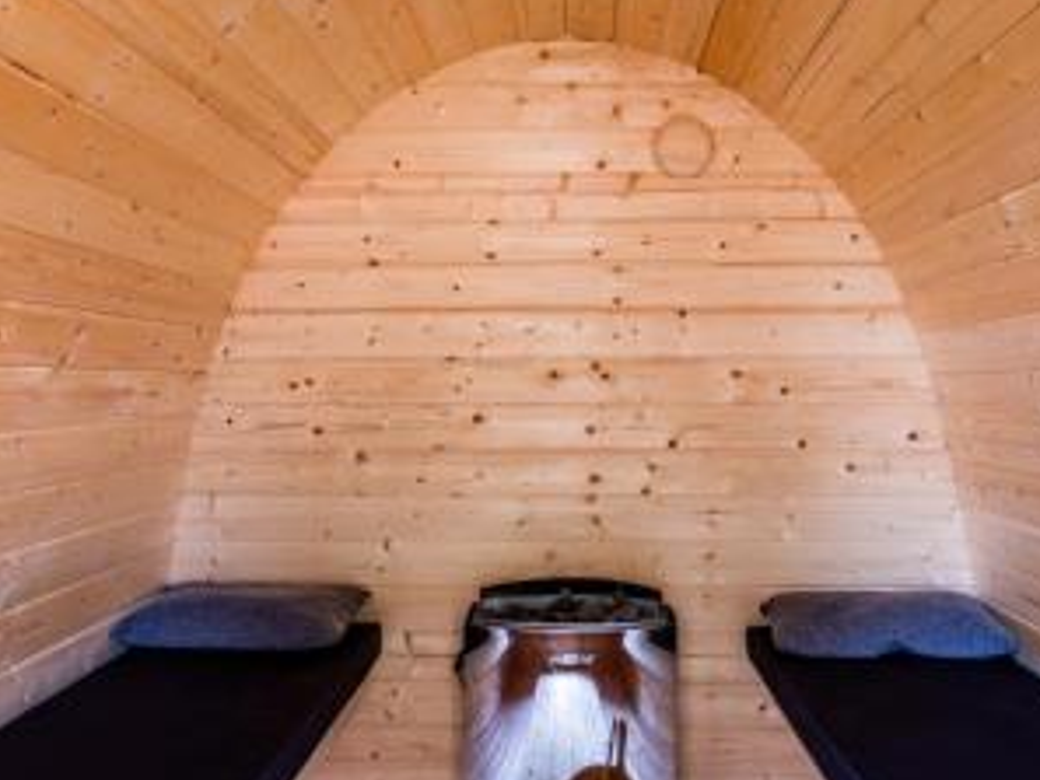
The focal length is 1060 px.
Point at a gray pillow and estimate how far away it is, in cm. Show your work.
Location: (887, 624)
Edges: (768, 620), (1013, 634)
Size in the image = √((1013 - 768)² + (634 - 620)²) = 245 px
Physical size ≈ 47.0 cm
Distance from the camera = focal length × physical size / size in the image = 1060 × 47.0 / 245 = 203.3 cm
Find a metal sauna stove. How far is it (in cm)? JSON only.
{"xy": [569, 708], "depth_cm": 202.3}
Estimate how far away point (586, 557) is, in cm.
229.2
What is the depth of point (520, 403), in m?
2.290
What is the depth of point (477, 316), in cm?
228.8
